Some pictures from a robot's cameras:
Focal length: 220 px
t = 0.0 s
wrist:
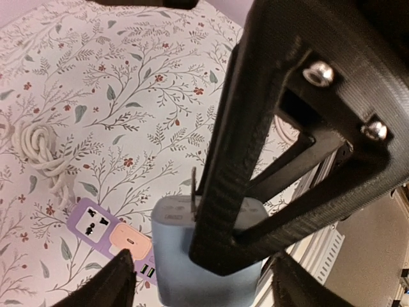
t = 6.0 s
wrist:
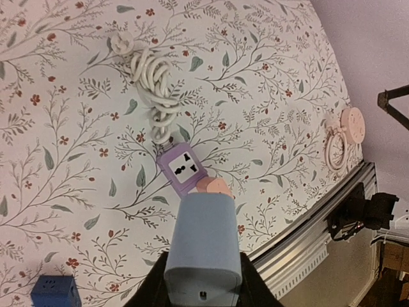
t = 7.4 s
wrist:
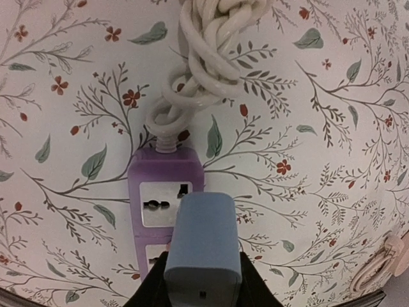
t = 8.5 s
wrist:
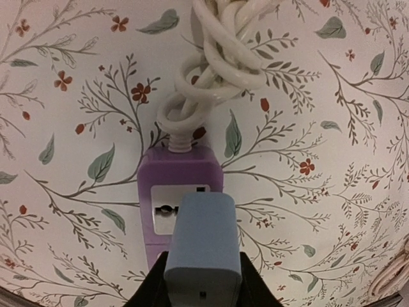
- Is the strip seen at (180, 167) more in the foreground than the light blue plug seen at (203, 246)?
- no
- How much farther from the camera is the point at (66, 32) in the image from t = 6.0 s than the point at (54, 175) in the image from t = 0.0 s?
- 3.8 centimeters
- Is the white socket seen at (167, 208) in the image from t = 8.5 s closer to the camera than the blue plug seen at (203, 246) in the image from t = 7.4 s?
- no
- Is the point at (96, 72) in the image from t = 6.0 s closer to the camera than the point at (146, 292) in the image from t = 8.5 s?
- no
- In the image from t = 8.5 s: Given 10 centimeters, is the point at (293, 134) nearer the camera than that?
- no
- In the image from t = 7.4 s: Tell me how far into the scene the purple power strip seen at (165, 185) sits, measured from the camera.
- approximately 13.4 centimeters
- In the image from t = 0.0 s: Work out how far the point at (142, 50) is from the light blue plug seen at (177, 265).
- approximately 40.7 centimeters
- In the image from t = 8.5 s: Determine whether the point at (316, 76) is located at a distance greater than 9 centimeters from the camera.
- yes
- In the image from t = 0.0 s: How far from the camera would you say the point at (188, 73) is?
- approximately 39.4 centimeters
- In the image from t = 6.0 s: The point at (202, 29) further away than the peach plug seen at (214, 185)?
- yes
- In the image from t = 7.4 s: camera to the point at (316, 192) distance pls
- approximately 19.6 centimeters
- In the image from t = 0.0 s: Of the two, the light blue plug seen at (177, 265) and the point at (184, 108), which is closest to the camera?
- the light blue plug seen at (177, 265)
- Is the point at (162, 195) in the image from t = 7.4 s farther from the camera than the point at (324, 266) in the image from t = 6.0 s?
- no
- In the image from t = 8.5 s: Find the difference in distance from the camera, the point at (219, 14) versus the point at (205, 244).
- approximately 3.5 centimeters
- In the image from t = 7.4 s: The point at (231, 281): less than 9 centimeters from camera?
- yes
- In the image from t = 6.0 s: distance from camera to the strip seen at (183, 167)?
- approximately 30.3 centimeters
